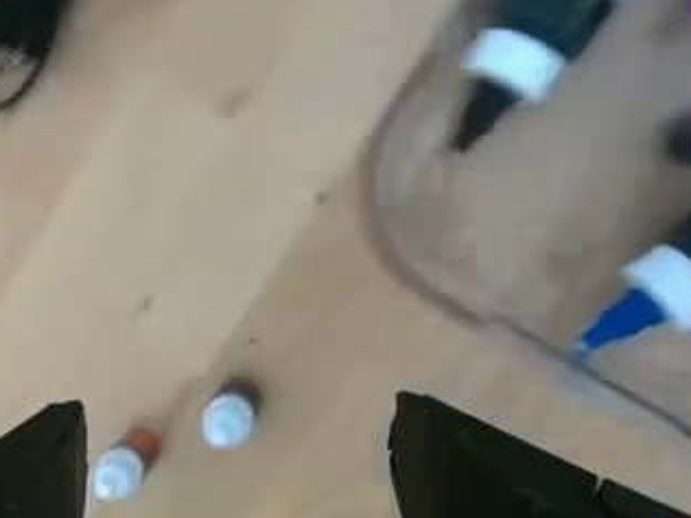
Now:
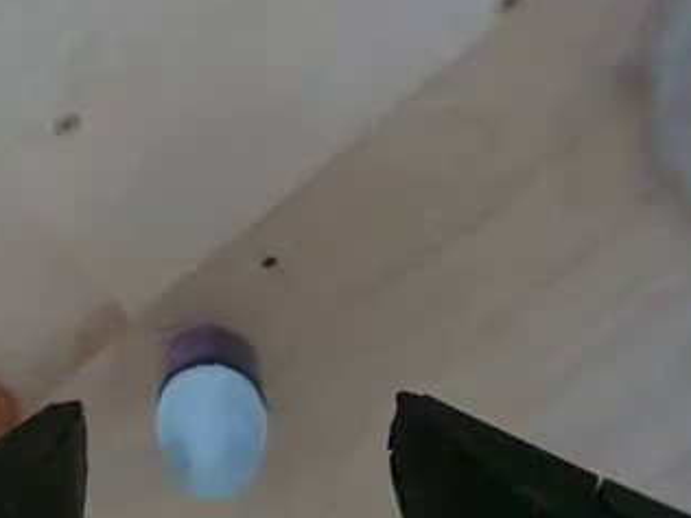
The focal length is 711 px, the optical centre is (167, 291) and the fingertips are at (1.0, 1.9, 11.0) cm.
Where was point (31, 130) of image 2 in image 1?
[131, 310]
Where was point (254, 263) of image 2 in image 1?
[246, 342]
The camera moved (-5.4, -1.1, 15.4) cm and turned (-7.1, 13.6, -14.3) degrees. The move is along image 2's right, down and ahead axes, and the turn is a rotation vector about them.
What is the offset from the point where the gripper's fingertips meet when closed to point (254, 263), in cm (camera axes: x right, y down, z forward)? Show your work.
In image 1: (246, 342)
Lens distortion: small
With the camera's turn undone = (246, 342) rotated by (7.1, -13.6, 14.3) degrees = (74, 251)
Parallax in x = 74 − 254 = -180 px
Pixels from centre = 74 − 167 = -93 px
Depth = (focal length × move right − pixels from centre × move ahead) / parallax = (711 × (-5.4) − (-93) × 15.4) / (-180) = (-3839.4 − (-1432.2)) / (-180) = -2407.2 / (-180) = 13.4 cm
Right of the camera = (x − centre x) × depth / focal length = (254 − 167) × 13.4 / 711 = 1.6 cm
Down from the camera = (y − centre y) × depth / focal length = (263 − 291) × 13.4 / 711 = -0.5 cm
From the fingertips = (right, down, depth) − fingertips = (1.6, -0.5, 13.4) − (1.0, 1.9, 11.0) = (0.6, -2.4, 2.4) cm
Is that point where the fingertips would close? no
